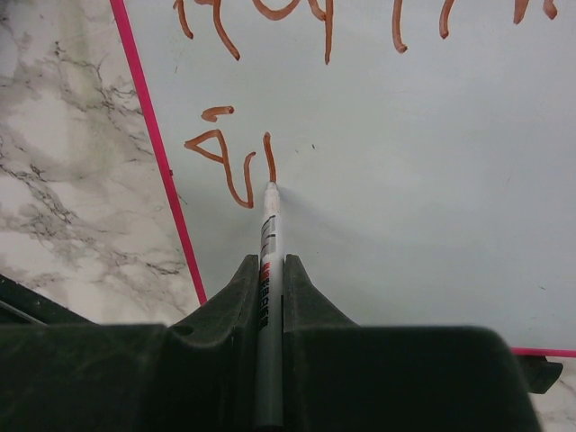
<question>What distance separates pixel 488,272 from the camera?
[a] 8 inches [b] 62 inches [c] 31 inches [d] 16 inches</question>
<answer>[a]</answer>
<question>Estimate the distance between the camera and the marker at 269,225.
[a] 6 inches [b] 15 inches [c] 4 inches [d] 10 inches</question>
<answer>[a]</answer>
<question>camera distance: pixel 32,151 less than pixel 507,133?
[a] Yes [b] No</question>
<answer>[b]</answer>
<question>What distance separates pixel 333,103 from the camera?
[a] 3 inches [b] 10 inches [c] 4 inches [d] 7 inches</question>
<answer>[d]</answer>
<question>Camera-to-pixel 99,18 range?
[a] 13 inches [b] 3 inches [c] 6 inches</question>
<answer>[a]</answer>
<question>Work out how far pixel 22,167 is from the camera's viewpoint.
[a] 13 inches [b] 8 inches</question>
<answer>[a]</answer>
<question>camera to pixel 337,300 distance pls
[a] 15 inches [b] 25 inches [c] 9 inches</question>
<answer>[c]</answer>
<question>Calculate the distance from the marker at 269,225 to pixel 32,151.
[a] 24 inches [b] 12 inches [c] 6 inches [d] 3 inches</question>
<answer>[b]</answer>
